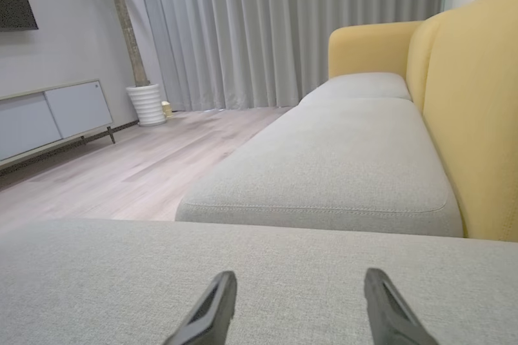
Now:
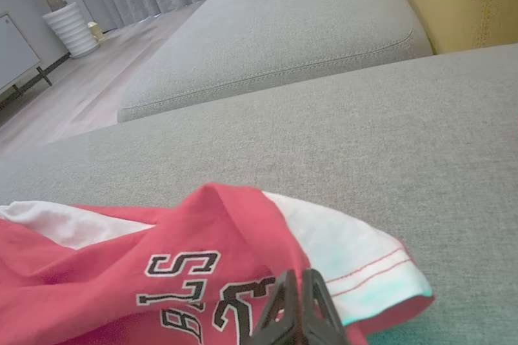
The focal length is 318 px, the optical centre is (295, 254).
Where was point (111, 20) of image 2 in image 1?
[182, 104]
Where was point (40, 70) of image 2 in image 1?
[109, 128]
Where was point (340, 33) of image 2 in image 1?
[386, 191]
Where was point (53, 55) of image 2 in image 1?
[124, 120]
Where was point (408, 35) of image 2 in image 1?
[442, 205]
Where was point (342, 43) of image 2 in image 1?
[386, 199]
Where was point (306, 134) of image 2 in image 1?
[357, 300]
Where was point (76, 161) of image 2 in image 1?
[146, 258]
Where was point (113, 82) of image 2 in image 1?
[169, 156]
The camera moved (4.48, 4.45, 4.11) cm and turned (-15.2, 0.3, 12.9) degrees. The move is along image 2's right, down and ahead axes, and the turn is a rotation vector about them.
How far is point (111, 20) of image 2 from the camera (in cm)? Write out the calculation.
In image 1: (182, 104)
Lens distortion: too large to triangulate
Estimated depth ≈ 323.9 cm
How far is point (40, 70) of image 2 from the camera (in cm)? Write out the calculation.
In image 1: (109, 128)
Lens distortion: too large to triangulate
Estimated depth ≈ 227.1 cm
